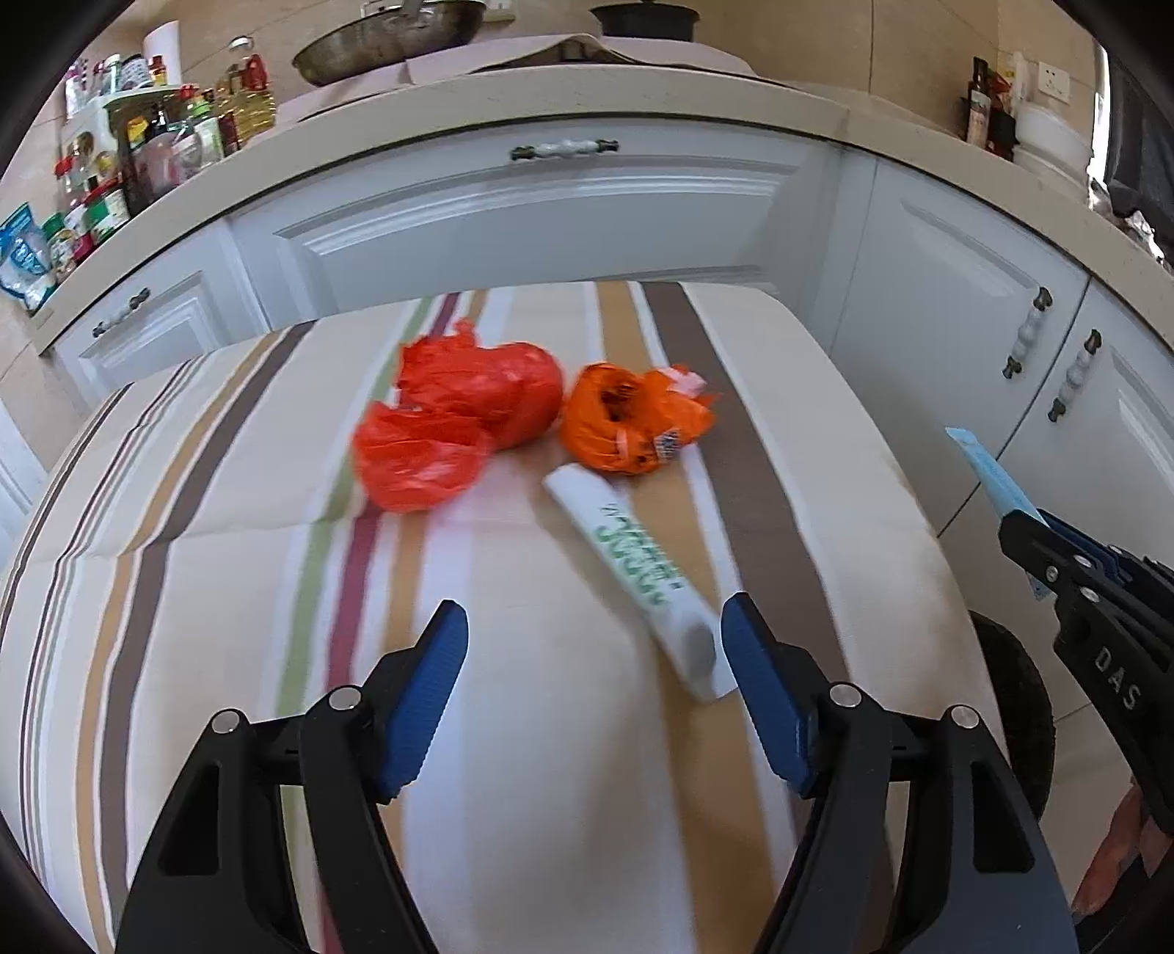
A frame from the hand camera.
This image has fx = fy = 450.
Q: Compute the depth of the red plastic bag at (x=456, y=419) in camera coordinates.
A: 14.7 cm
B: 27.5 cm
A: A: 14.7 cm
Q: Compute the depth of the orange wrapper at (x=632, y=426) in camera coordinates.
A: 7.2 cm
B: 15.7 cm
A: B: 15.7 cm
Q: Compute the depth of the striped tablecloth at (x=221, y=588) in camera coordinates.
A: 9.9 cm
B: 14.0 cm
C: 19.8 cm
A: B: 14.0 cm
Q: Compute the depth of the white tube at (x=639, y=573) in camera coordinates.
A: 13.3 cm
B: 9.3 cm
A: A: 13.3 cm
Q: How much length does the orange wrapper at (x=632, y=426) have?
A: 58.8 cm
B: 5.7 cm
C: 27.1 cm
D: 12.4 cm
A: B: 5.7 cm
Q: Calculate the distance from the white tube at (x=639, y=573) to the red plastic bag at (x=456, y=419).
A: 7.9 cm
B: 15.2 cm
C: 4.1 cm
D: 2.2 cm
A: A: 7.9 cm
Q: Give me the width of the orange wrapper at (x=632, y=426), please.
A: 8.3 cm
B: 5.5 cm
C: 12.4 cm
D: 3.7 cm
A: D: 3.7 cm
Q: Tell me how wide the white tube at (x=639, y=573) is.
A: 1.7 cm.
